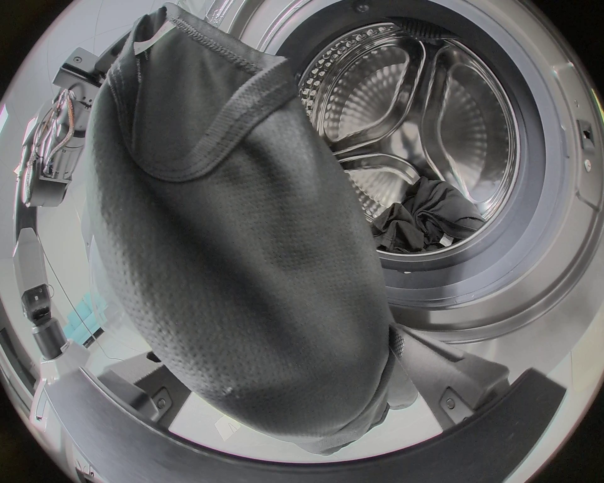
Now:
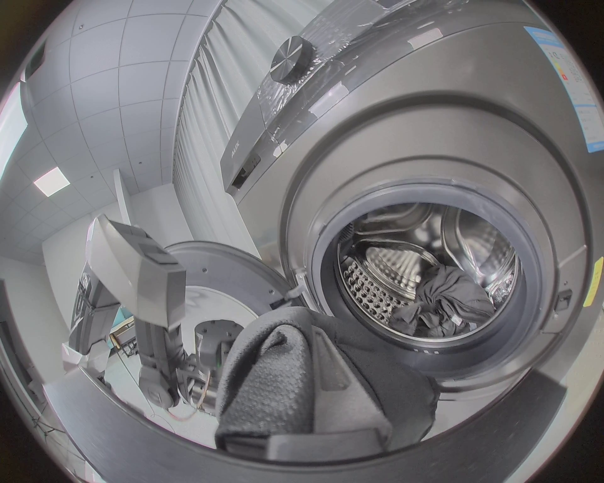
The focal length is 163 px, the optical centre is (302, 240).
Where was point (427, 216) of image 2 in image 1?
[403, 121]
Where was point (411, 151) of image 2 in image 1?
out of view
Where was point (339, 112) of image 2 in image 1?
out of view
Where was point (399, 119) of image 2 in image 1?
out of view
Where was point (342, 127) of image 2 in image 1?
out of view
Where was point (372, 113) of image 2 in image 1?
out of view
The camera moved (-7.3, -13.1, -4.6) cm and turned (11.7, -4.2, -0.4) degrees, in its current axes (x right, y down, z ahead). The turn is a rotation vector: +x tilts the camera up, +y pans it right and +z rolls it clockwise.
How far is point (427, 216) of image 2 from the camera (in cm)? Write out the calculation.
Same point in image 1: (403, 121)
Lens distortion: too large to triangulate
Estimated depth ≈ 33.4 cm
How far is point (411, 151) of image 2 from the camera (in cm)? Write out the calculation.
Same point in image 1: out of view, so can't triangulate
Estimated depth ≈ 11.4 cm
